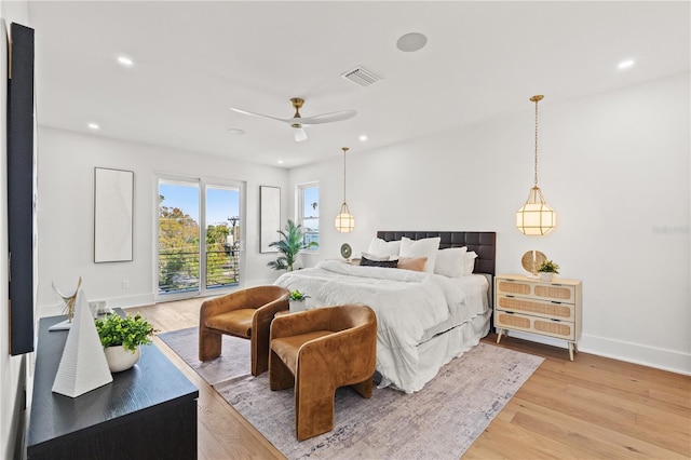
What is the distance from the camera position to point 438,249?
14.8 ft

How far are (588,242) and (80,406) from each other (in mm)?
4222

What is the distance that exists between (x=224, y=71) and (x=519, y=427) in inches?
140

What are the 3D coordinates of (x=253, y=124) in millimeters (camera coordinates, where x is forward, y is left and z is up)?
(4383, 1205, 1374)

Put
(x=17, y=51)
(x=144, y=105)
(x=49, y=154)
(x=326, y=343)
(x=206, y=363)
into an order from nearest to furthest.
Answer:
(x=17, y=51) → (x=326, y=343) → (x=206, y=363) → (x=144, y=105) → (x=49, y=154)

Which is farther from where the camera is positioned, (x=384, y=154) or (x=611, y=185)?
(x=384, y=154)

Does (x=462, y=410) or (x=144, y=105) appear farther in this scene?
(x=144, y=105)

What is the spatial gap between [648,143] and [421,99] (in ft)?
7.14

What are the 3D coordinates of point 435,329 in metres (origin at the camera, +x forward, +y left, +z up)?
(3.01, -0.81, -0.90)

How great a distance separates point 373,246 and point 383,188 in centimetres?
106

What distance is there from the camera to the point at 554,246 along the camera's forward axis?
3.74 metres

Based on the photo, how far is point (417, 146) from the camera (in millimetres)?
5094

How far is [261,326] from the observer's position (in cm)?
284

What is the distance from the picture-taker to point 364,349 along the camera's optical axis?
2.27 m

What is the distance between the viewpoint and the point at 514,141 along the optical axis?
406cm

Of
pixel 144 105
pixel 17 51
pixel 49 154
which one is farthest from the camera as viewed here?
pixel 49 154

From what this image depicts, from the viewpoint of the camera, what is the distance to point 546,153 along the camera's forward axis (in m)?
3.80

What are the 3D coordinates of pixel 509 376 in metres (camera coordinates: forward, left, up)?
(2.91, -1.42, -1.27)

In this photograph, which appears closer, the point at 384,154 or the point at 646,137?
the point at 646,137

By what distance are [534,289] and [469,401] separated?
5.22 ft

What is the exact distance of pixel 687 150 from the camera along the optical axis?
118 inches

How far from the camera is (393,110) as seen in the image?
3.91 meters

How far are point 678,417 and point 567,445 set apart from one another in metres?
1.00
